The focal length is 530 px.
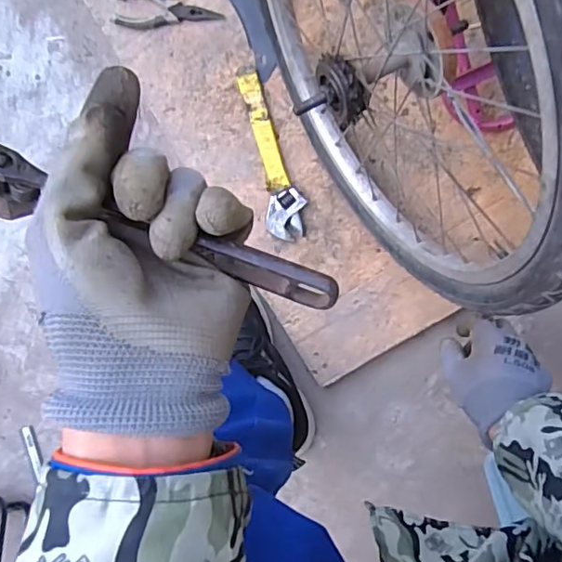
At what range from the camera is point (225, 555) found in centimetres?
21.0

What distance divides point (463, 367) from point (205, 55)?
0.525 metres

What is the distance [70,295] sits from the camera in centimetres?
19.9

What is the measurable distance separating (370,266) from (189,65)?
0.372m

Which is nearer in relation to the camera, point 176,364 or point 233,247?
point 176,364

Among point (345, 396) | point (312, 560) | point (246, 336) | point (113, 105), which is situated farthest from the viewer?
point (345, 396)

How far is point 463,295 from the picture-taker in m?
0.510

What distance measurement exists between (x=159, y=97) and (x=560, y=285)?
58.2 centimetres

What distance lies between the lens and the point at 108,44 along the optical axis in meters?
0.760

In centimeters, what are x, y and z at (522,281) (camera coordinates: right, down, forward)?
(18.0, 0.1, 40.0)

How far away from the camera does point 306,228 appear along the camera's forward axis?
0.712 meters

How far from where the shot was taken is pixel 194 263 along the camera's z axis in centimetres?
24.1

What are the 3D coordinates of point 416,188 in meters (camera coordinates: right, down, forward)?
(0.175, -0.121, 0.691)

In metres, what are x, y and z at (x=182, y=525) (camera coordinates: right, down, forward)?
(-0.036, 0.090, 0.198)

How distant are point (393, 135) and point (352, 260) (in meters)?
0.171

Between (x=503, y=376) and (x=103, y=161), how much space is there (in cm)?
42.9

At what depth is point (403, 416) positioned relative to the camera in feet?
2.379

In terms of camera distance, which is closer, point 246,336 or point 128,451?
point 128,451

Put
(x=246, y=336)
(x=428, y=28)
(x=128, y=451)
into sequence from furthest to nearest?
(x=246, y=336), (x=428, y=28), (x=128, y=451)

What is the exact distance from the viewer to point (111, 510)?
192 mm

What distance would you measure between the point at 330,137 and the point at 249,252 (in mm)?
457

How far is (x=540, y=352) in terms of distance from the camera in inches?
27.85

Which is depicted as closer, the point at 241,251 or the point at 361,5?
the point at 241,251
